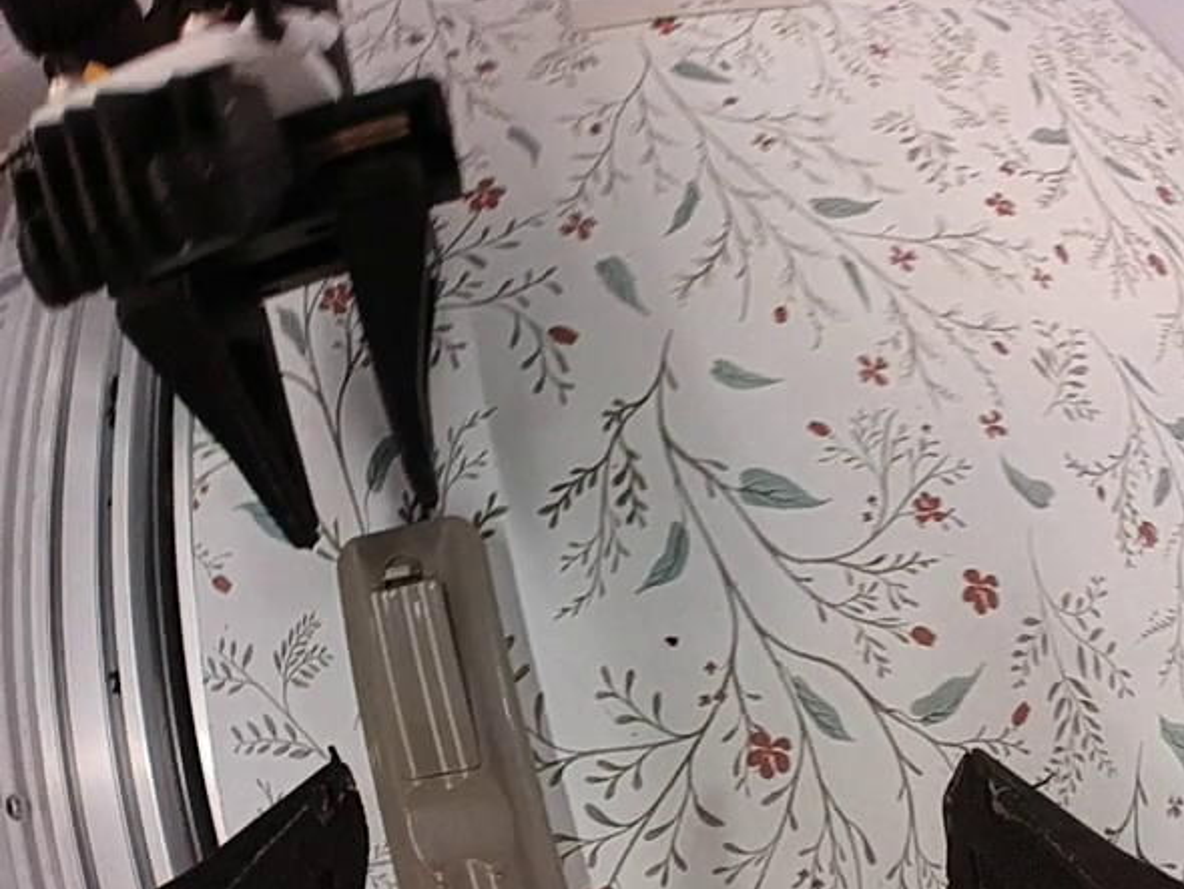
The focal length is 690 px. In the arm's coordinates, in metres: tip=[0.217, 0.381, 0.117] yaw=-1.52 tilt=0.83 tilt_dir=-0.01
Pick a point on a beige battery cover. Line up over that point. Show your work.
Beige battery cover: at (462, 803)
Going straight down, the gripper lands at: (629, 760)
Gap right in the picture ≈ -0.048 m
Gap up in the picture ≈ -0.013 m
Picture right, in the arm's axes = (cos(yaw), sin(yaw)) = (cos(-1.52), sin(-1.52)) = (0.051, -0.999)
Picture up, in the arm's axes = (-sin(yaw), cos(yaw)) = (0.999, 0.051)
Move = gap right × picture right + gap up × picture up = -0.048 × (0.051, -0.999) + (-0.013) × (0.999, 0.051) = (-0.015, 0.047) m
New position = tip + move = (0.217, 0.381) + (-0.015, 0.047) = (0.202, 0.428) m
Distance to move = √((-0.015)² + 0.047²) = 0.049 m
Lined up already (within 0.02 m)? 0.049 ≥ 0.02, so no
